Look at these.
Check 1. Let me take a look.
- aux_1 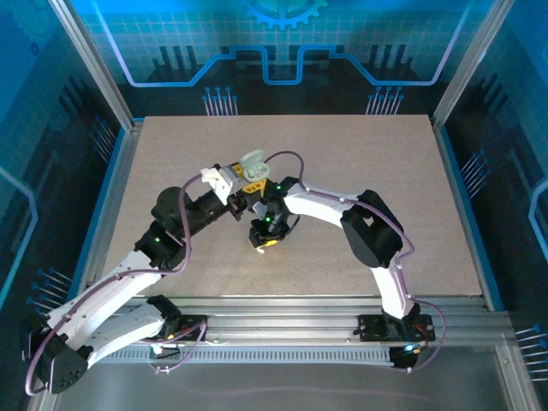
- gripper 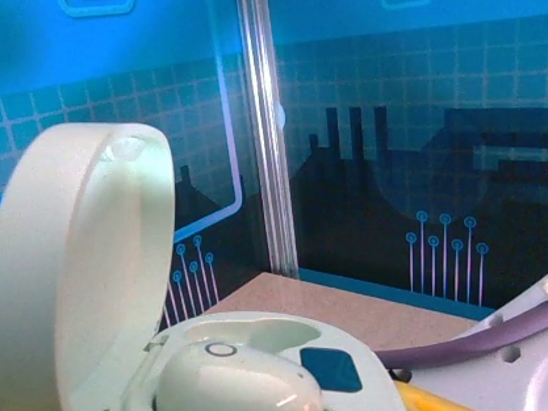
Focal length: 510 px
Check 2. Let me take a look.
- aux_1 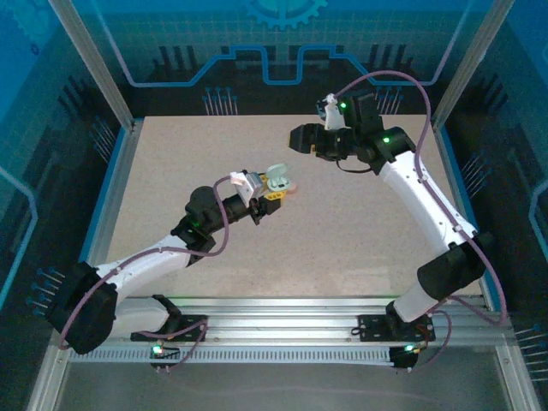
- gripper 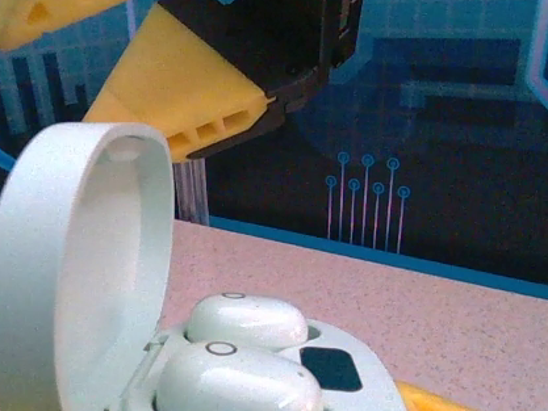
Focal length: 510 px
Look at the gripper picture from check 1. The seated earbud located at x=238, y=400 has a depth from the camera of 5.7 cm.
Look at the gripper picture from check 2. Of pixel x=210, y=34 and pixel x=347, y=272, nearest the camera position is pixel x=210, y=34.
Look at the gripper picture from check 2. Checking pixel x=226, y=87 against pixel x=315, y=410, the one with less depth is pixel x=315, y=410.
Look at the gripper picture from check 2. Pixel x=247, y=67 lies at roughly 17.6 cm from the camera.
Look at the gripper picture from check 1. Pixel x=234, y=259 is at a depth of 90.2 cm.
